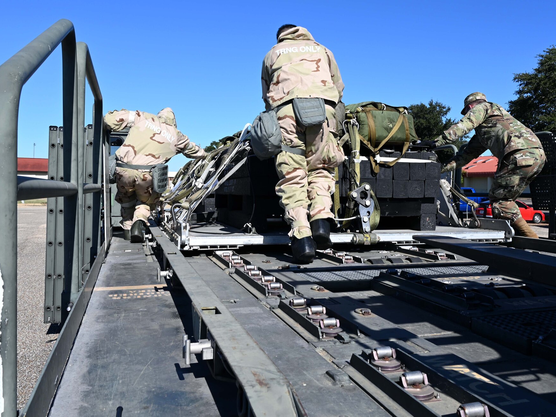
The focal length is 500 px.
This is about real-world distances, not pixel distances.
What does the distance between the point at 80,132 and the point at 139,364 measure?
145 centimetres

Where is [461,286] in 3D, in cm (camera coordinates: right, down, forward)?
(86, 36, 230)

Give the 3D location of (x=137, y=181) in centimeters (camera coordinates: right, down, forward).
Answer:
(-146, -28, 519)

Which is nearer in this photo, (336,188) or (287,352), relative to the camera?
(287,352)

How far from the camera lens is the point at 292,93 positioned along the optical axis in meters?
3.26

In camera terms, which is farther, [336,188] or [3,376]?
[336,188]

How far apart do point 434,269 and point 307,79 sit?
148cm

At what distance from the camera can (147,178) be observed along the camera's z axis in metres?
5.18

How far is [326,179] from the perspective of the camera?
3.47m

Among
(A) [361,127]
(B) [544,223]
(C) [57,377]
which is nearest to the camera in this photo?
(C) [57,377]

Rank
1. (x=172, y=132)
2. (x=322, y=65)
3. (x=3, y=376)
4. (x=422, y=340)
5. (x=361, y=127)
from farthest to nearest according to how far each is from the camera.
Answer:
(x=172, y=132)
(x=361, y=127)
(x=322, y=65)
(x=422, y=340)
(x=3, y=376)

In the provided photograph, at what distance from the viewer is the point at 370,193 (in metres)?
3.69

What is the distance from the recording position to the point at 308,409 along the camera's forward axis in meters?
1.04

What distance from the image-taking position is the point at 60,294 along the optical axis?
2641mm

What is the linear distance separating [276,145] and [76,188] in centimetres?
158

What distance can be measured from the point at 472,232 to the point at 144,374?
10.3ft

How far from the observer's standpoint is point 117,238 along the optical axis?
16.6ft

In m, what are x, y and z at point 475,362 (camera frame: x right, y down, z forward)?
(0.56, 0.44, 1.40)

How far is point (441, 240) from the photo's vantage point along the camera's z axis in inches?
72.6

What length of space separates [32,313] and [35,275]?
6.18ft

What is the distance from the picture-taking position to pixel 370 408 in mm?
1050

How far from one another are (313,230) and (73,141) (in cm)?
159

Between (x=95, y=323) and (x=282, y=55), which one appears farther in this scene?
(x=282, y=55)
